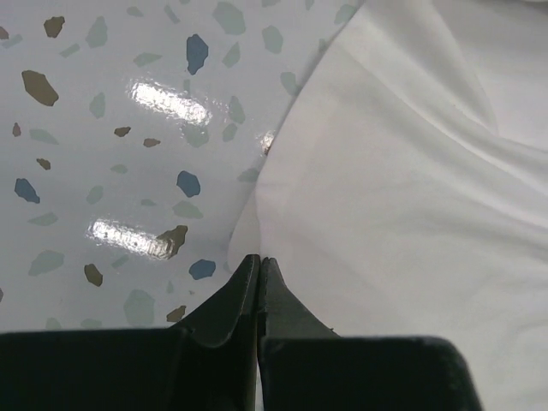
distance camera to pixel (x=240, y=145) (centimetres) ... 19.5
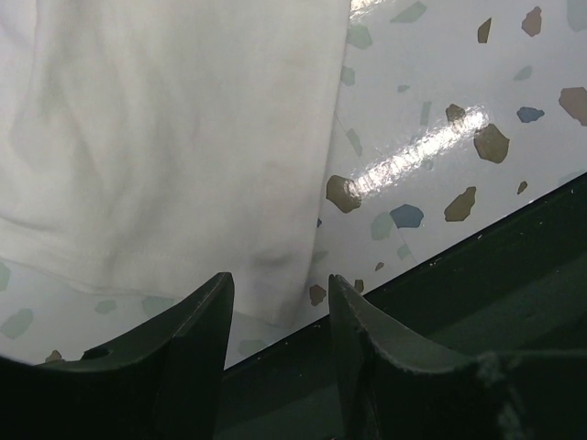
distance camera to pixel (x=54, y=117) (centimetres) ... 15.7
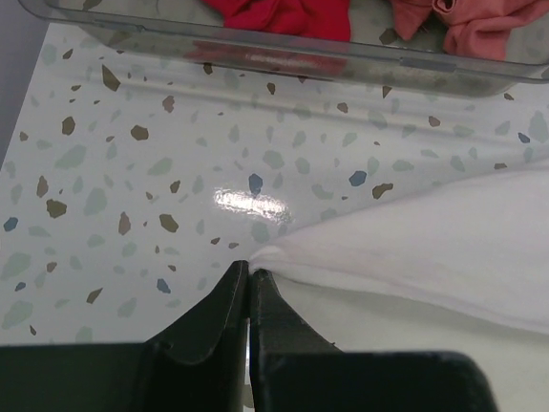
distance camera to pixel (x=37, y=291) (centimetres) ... 33.8
